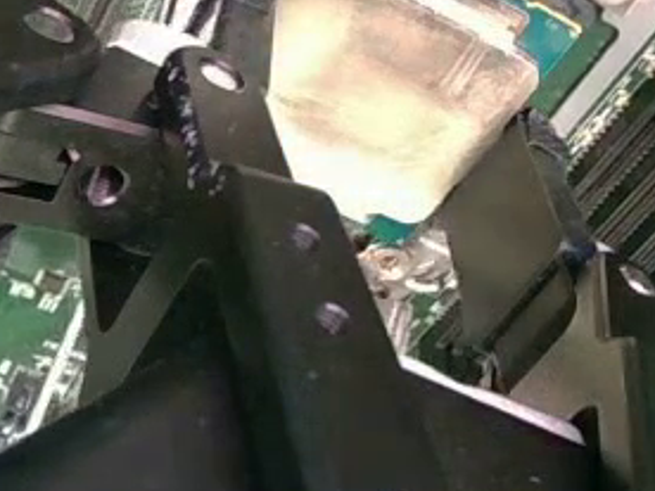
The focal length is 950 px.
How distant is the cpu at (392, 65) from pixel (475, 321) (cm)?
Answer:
4.0 centimetres
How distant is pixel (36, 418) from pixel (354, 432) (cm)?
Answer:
17.4 centimetres
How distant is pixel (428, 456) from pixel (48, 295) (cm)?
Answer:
14.6 centimetres
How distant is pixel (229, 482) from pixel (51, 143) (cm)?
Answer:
4.7 centimetres
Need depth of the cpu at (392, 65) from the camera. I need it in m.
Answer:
0.142 metres
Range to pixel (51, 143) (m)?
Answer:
0.100 metres
